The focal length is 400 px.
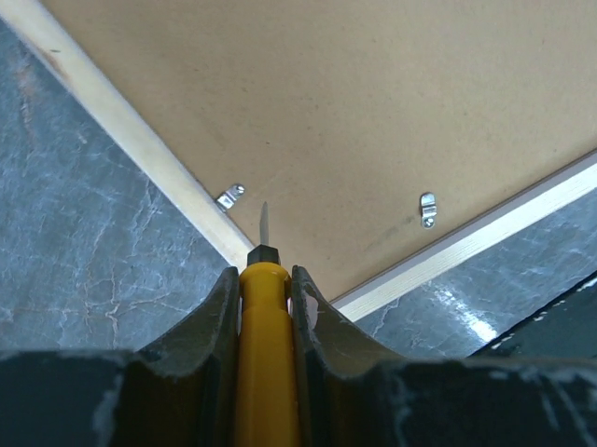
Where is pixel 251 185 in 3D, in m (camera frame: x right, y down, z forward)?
(-0.027, -0.021, 0.228)

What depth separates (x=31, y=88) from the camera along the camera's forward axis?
19.4 centimetres

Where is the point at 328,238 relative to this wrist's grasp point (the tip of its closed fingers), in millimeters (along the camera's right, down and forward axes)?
(30, -10, 101)

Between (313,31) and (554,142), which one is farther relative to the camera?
(554,142)

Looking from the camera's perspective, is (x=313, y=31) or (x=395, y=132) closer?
(x=313, y=31)

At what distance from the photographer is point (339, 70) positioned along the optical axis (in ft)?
0.646

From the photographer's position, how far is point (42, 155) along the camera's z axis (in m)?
0.209

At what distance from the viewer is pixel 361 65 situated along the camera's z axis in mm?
197

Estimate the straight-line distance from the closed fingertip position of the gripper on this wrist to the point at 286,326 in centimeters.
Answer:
4.6

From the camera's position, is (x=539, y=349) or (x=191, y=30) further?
(x=539, y=349)

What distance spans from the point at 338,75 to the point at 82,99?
12.7 cm

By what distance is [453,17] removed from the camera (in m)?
0.190

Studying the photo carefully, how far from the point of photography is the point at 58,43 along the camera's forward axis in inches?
7.13

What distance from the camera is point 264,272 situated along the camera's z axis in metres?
0.126

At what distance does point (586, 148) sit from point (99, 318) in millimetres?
316

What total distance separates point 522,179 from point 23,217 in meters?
0.293

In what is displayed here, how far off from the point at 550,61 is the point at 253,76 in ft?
0.479

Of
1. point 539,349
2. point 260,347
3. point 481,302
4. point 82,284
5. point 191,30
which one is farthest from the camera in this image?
point 539,349

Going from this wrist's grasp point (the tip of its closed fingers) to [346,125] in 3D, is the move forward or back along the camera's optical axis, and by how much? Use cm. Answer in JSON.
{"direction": "forward", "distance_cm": 6.4}

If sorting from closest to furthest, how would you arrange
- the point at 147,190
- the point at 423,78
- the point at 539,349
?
the point at 423,78 < the point at 147,190 < the point at 539,349

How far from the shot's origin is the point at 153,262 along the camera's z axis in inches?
9.68

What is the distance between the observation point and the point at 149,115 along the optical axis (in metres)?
0.201

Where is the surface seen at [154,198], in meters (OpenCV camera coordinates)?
(-0.083, -0.014, 0.227)

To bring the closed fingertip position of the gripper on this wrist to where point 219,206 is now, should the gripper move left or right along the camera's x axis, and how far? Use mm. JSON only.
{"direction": "left", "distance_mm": 34}

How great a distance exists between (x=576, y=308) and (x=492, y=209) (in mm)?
109

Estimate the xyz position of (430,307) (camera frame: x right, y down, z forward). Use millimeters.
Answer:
(90, 58, 282)

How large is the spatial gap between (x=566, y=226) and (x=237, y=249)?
20.5cm
